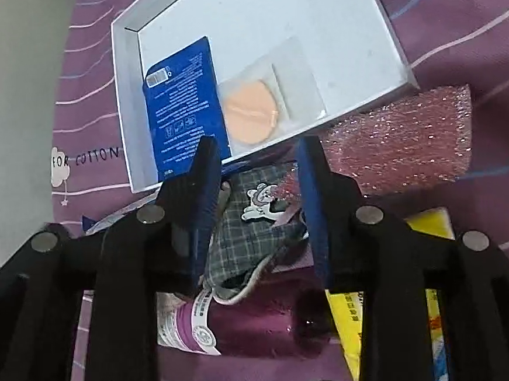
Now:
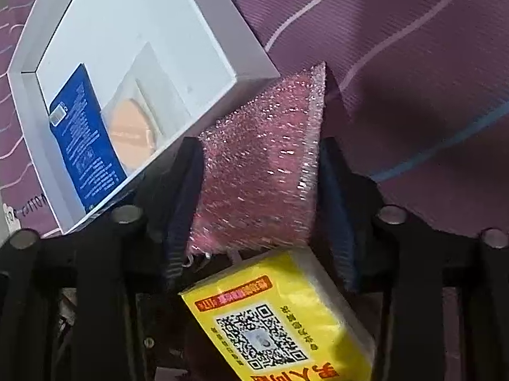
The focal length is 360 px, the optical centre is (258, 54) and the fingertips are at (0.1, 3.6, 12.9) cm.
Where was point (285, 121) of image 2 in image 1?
[432, 121]
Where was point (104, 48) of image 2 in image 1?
[239, 28]
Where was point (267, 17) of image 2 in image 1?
[421, 41]
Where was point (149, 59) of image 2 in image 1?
[293, 50]
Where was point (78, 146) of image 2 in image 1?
[175, 111]
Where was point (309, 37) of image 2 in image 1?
[455, 64]
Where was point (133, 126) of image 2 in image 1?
[257, 104]
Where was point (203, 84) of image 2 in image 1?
[349, 83]
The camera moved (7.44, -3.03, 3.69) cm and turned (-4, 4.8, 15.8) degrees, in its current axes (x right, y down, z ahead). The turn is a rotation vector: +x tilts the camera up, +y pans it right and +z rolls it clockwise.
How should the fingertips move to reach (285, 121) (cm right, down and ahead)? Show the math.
Match in image 1: (432, 121)
Lens distortion: too large to triangulate
Depth ≈ 13.2 cm
Right of the camera = (x - centre x) * depth / focal length = (285 - 258) * 13.2 / 360 = 1.0 cm
Down from the camera = (y - centre y) * depth / focal length = (121 - 54) * 13.2 / 360 = 2.5 cm
Offset = (right, down, depth) - fingertips = (1.0, 2.5, 13.2) - (0.1, 3.6, 12.9) = (0.9, -1.1, 0.3) cm
Would the fingertips close on that exact spot? maybe
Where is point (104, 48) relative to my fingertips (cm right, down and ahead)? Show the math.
Match in image 1: (239, 28)
Lens distortion: too large to triangulate
Depth ≈ 27.3 cm
Right of the camera ≈ -12.5 cm
Down from the camera ≈ -0.5 cm
Offset = (right, down, depth) - fingertips = (-12.5, -0.5, 27.3) - (0.1, 3.6, 12.9) = (-12.6, -4.1, 14.4) cm
Would the fingertips close on that exact spot? no
